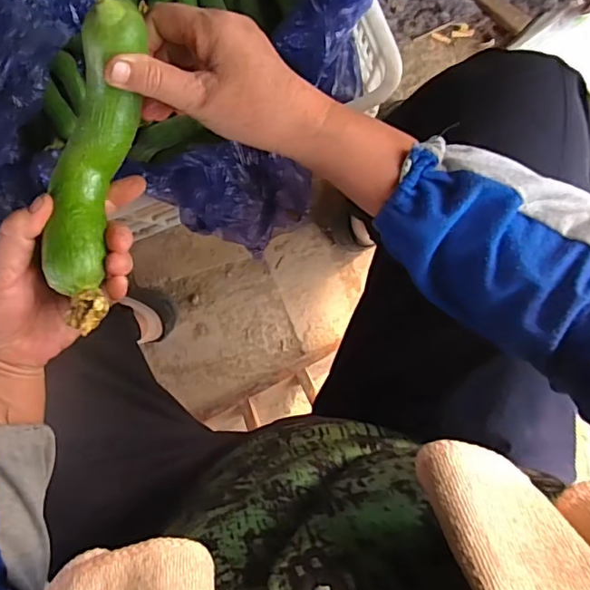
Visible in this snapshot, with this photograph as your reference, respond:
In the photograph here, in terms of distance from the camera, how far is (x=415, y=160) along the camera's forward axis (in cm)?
30.9

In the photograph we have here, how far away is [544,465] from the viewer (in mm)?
459

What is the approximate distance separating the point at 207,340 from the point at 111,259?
616 mm

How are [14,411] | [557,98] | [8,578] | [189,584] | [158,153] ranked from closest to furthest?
1. [189,584]
2. [8,578]
3. [14,411]
4. [557,98]
5. [158,153]

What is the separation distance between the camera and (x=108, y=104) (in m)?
0.31

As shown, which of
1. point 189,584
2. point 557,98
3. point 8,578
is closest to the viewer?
point 189,584

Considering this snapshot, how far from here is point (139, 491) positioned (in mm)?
459

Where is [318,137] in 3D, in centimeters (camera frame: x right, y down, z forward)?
(1.2, -9.5, 30.7)

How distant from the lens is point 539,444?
456 millimetres

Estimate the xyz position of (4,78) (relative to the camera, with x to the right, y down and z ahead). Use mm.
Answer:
(-325, -243, 518)

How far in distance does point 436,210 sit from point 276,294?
2.040 ft

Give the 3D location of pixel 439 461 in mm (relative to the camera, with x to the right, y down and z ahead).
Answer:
(51, 61, 217)

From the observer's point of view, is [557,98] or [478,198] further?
[557,98]

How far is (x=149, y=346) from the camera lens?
91.8cm

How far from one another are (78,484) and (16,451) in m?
0.11

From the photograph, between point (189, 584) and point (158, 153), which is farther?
point (158, 153)

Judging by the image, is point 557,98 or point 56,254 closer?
point 56,254

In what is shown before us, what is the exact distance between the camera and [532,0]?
2.761ft

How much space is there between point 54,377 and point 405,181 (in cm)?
33.0

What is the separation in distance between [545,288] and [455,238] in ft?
0.17

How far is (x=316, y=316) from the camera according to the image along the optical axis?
913 millimetres

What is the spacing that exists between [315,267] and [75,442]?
0.55 meters

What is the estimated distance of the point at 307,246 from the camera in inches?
35.72
